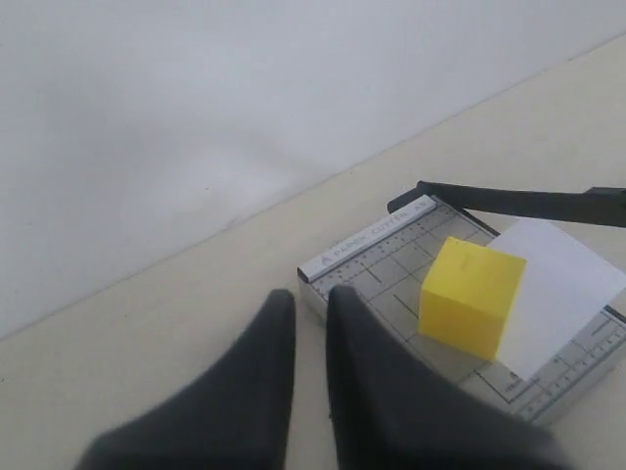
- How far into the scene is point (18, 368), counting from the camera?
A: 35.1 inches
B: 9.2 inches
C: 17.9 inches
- C: 17.9 inches
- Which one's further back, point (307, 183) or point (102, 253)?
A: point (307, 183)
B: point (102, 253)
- A: point (307, 183)
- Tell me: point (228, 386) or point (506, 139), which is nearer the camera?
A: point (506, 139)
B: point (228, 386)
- B: point (228, 386)
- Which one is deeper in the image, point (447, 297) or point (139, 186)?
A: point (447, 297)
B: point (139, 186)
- B: point (139, 186)
